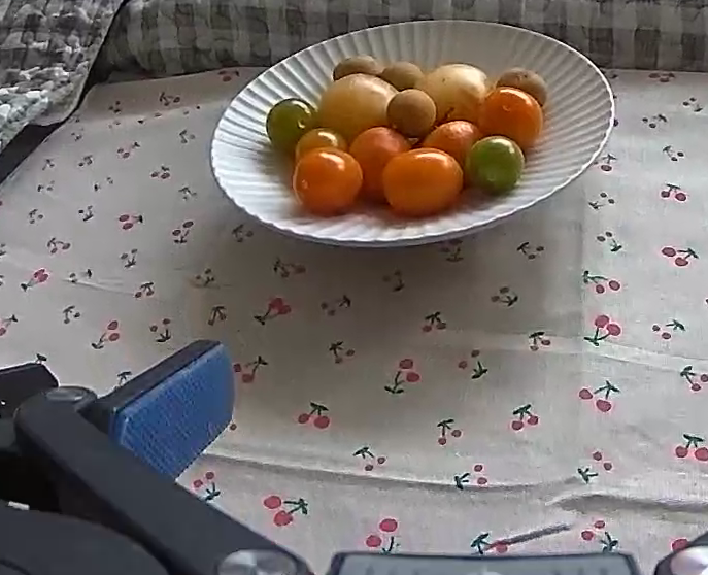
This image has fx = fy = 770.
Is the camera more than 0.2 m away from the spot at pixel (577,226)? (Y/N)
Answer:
Y
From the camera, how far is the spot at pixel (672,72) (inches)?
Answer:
17.4 in.
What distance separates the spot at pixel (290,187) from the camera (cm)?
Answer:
It's about 39.2 cm away.
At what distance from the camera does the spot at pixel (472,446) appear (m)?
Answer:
It's about 0.292 m away.
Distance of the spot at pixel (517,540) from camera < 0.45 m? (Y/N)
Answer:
Y
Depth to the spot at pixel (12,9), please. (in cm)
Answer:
Estimated at 56.2 cm.
